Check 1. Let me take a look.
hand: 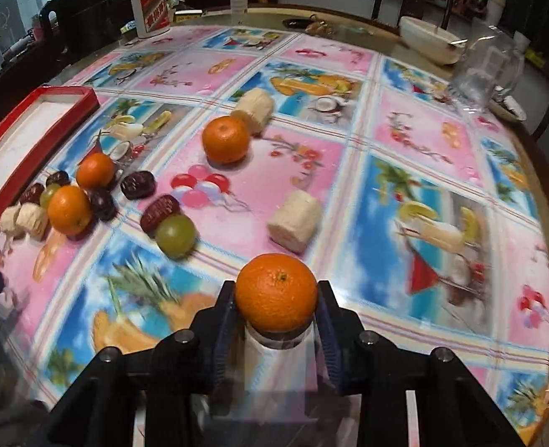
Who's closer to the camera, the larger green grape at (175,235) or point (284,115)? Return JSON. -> {"estimate": "larger green grape at (175,235)"}
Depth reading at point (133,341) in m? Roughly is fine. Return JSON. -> {"estimate_m": 0.12}
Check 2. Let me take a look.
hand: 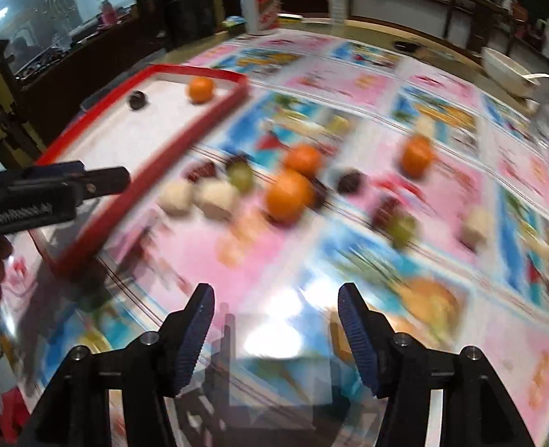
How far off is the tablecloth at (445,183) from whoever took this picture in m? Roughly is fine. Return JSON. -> {"estimate_m": 0.21}
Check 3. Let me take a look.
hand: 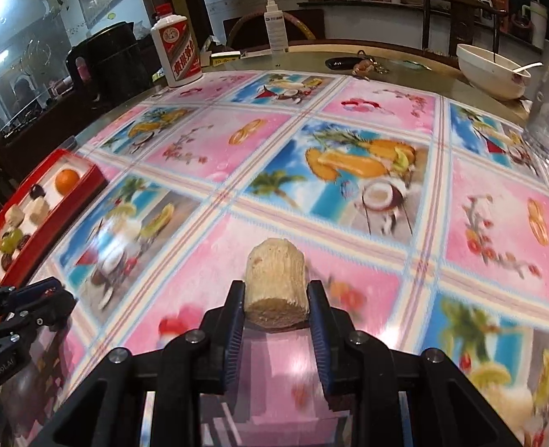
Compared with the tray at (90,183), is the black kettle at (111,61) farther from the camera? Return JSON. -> {"estimate": true}
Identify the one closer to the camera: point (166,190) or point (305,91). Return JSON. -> {"estimate": "point (166,190)"}
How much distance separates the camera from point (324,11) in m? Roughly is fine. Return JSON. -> {"estimate_m": 1.08}
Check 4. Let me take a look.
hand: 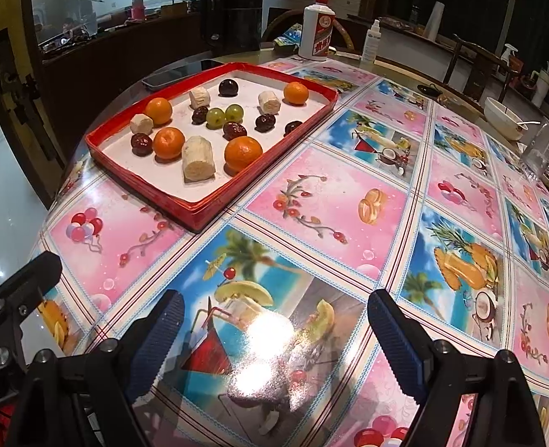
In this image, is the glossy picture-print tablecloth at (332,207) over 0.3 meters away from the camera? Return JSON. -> {"estimate": false}
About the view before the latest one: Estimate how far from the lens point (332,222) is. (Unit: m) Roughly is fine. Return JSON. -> {"estimate_m": 0.16}
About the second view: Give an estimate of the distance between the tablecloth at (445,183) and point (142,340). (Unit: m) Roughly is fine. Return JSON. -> {"estimate_m": 0.26}
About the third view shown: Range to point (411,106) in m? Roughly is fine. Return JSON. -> {"estimate_m": 0.26}
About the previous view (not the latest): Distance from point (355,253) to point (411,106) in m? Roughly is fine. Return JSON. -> {"estimate_m": 0.23}
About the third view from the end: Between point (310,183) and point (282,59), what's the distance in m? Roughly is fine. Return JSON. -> {"estimate_m": 0.31}
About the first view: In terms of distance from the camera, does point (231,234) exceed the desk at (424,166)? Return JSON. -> {"estimate": false}
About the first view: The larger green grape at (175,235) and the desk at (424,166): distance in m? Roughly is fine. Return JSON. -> {"estimate_m": 0.21}
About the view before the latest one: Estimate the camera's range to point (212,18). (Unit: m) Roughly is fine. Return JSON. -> {"estimate_m": 1.45}
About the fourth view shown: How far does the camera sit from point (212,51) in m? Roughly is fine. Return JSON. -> {"estimate_m": 0.61}
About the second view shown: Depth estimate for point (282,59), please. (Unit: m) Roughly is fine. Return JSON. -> {"estimate_m": 0.37}
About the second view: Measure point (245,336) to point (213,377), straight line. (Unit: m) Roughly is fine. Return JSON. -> {"estimate_m": 0.04}
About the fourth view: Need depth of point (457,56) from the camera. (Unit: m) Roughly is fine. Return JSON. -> {"estimate_m": 0.97}
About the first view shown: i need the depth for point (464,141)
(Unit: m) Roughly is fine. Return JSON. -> {"estimate_m": 0.23}
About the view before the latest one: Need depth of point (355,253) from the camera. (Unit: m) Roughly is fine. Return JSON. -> {"estimate_m": 0.15}
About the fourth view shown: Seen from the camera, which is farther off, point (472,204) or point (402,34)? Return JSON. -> {"estimate": "point (402,34)"}
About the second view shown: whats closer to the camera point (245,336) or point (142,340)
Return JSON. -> {"estimate": "point (142,340)"}
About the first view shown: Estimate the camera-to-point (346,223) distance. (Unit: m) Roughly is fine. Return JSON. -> {"estimate_m": 0.17}
